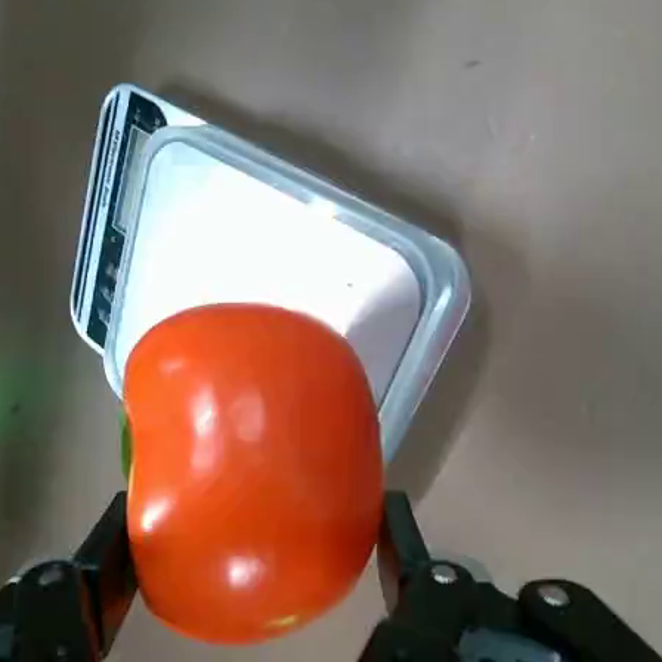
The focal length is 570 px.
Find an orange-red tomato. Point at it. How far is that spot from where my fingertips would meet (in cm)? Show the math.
Where the fingertips would meet: at (264, 510), depth ≈ 15.6 cm
Orange-red tomato: at (253, 507), depth ≈ 12.6 cm
Forward = object depth - fingertip depth = 12.6 - 15.6 = -3.0 cm
Right of the fingertips ≈ -0.1 cm
Down from the fingertips ≈ -1.1 cm
Total distance = sqrt(forward^2 + right^2 + down^2) = sqrt((-3.0)^2 + (-0.1)^2 + (-1.1)^2) = 3.2 cm
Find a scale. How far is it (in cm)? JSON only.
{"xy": [197, 219], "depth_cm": 24.3}
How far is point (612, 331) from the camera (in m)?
0.195
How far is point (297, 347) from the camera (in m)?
0.140
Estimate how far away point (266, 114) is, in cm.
25.6
